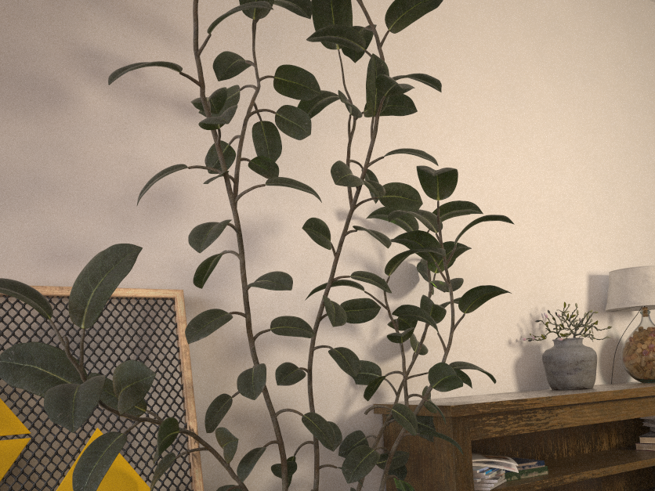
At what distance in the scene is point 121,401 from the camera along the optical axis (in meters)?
1.65

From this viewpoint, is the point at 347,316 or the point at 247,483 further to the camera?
the point at 247,483

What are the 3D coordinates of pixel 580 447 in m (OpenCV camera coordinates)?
(1.24, 0.99, 3.31)

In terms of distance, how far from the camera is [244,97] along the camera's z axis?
2.66 metres

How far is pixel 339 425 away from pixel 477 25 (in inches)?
82.1

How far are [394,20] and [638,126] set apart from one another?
257 centimetres

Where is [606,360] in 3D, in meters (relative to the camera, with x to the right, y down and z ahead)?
(1.47, 0.61, 3.58)

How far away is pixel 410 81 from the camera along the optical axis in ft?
10.3

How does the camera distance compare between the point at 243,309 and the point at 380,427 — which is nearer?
the point at 243,309

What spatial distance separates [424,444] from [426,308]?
0.51 metres

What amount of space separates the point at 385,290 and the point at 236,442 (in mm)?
689

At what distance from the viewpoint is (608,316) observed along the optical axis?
3.66 m

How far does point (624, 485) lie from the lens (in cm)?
344

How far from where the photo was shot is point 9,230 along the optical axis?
2135 millimetres

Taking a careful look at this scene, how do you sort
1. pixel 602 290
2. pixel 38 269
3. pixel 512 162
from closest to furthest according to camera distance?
pixel 38 269 < pixel 512 162 < pixel 602 290

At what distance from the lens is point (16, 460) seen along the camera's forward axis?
203 cm

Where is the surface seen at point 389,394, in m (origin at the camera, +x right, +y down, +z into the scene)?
(0.25, 0.60, 2.79)

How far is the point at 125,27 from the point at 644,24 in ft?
10.9

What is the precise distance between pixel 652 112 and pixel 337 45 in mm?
2749

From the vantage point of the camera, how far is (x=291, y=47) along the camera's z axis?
2.82 meters

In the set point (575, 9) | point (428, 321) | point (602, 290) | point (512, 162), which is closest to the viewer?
point (428, 321)

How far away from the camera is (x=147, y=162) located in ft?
7.91

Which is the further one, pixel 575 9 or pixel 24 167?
pixel 575 9
